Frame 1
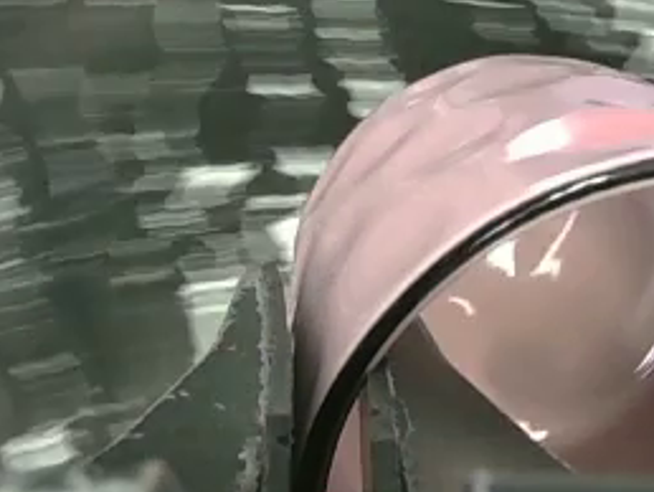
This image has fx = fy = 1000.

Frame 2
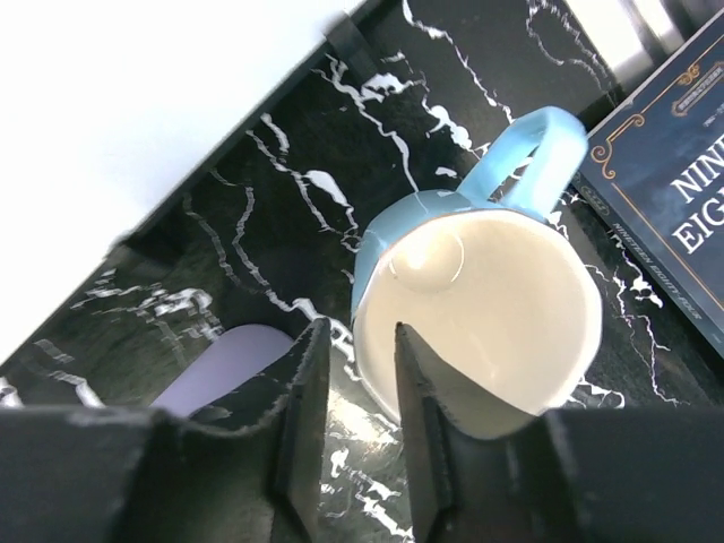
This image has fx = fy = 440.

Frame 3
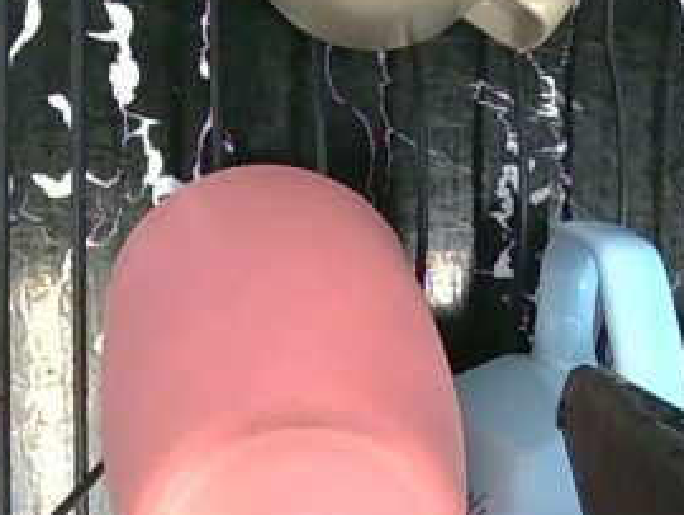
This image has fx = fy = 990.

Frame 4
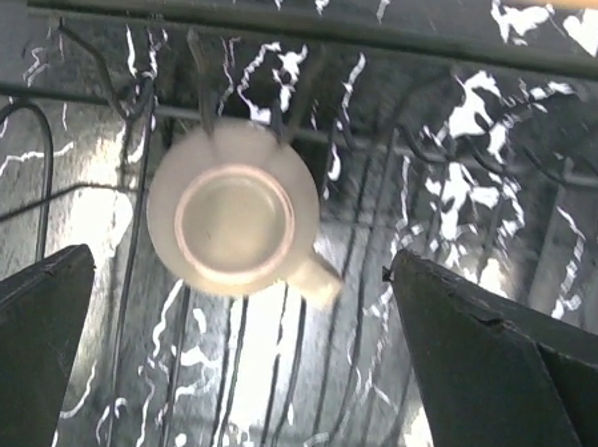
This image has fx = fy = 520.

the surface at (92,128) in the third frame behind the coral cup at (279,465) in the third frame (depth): 5 inches
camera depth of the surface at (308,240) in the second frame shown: 10 inches
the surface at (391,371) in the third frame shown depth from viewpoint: 6 inches
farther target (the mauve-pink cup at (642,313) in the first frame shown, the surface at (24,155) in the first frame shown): The surface at (24,155) in the first frame shown
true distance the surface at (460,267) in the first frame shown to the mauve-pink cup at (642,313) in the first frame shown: 4 inches
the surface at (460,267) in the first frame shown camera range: 4 inches
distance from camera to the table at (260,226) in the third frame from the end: 10 inches
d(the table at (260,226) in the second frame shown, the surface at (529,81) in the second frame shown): 6 inches
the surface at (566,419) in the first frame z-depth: 8 inches
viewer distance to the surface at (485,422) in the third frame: 8 inches
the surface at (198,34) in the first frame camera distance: 17 inches
